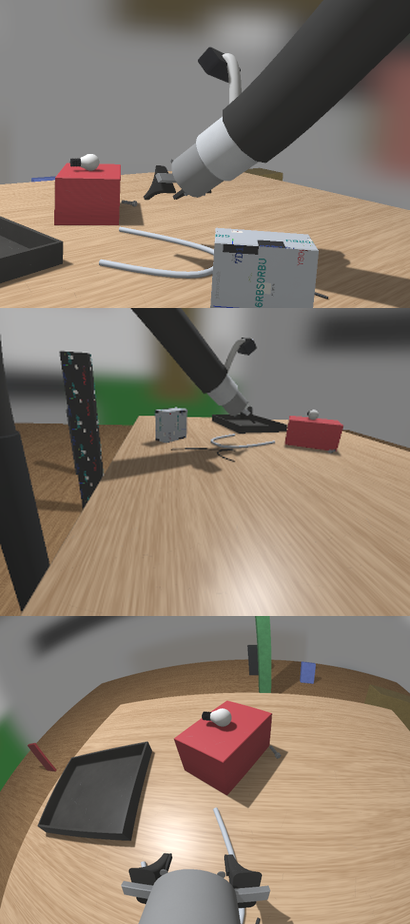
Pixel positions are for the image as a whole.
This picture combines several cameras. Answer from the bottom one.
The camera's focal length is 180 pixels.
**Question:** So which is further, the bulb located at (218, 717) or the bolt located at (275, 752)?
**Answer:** The bolt.

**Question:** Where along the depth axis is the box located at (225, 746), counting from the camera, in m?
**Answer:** 0.234 meters.

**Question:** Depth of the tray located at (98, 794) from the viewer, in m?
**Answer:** 0.305 meters.

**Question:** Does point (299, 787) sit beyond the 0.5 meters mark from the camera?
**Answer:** No.

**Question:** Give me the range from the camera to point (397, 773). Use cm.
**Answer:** 21.9 centimeters.

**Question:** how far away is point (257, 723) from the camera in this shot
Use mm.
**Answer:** 258 millimeters.

